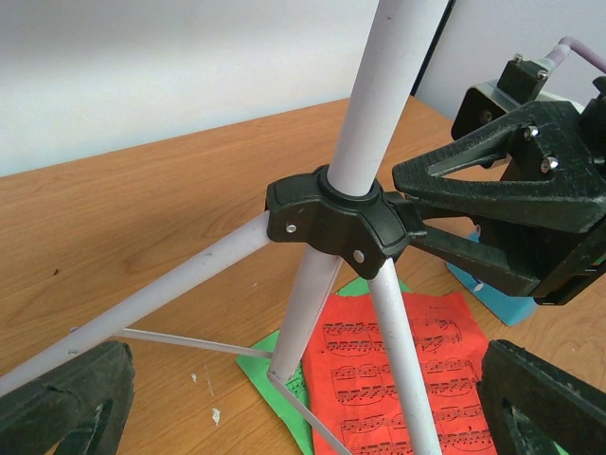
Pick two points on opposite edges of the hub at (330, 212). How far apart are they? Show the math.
Actual size: about 5.9 cm
Edges: (268, 187), (408, 244)
Apparent size = sqrt((408 - 268)^2 + (244 - 187)^2) = 151 px
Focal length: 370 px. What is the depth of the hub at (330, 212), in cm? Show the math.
Depth = focal length * actual size / apparent size = 370 * 5.9 / 151 = 14.5 cm
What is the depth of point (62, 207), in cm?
42.5
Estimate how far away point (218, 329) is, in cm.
35.9
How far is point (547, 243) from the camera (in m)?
0.173
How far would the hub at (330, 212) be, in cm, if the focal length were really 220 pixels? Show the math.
Depth = focal length * actual size / apparent size = 220 * 5.9 / 151 = 8.6 cm
